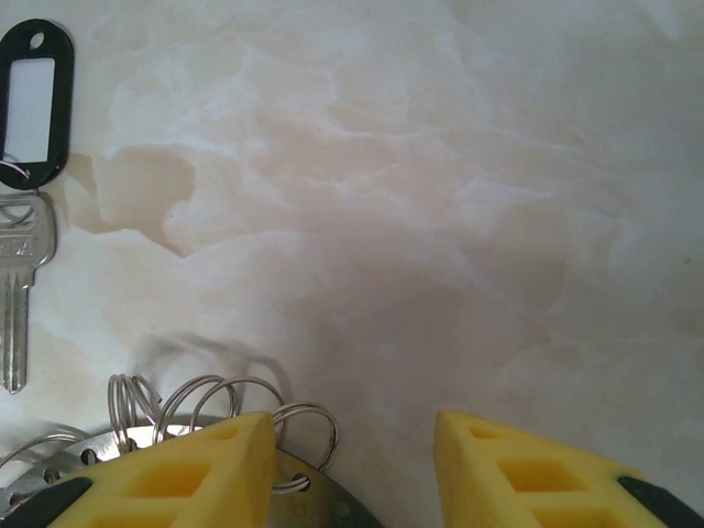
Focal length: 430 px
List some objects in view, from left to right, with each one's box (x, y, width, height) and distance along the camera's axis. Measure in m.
- black key tag: [0, 19, 75, 171], 0.119 m
- silver key: [0, 194, 56, 200], 0.118 m
- round metal plate: [0, 426, 383, 102], 0.105 m
- metal key ring: [0, 430, 90, 39], 0.114 m
- metal key ring: [108, 374, 53, 80], 0.113 m
- metal key ring: [153, 375, 86, 68], 0.111 m
- metal key ring: [189, 376, 97, 70], 0.110 m
- metal key ring: [273, 402, 66, 93], 0.108 m

